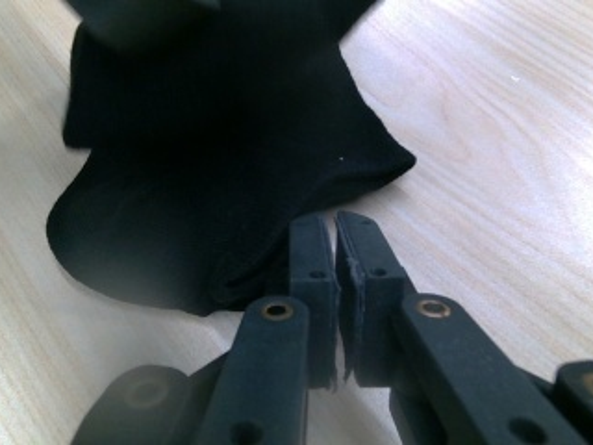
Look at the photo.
How far does the spot at <36, 56> lie from the point of view of this shot, in centimetres? Return JSON.

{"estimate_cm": 15.1}

Estimate the distance from the camera to the spot at <349, 132>. (in centimetres) Return JSON.

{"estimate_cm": 12.7}

Calculate the distance from the spot at <349, 132> to the spot at <454, 91>. (in centimetres) Return JSON.

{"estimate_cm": 5.0}

For this image, determine the depth of the spot at <56, 277>. (in centimetres) Return JSON.

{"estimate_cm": 11.1}

From where this photo was taken, how far away is the spot at <454, 91>, in centimetres? Return JSON.

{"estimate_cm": 14.7}

What's the camera depth reading for the spot at <519, 132>, in centimetres? Return JSON.

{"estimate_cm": 13.9}

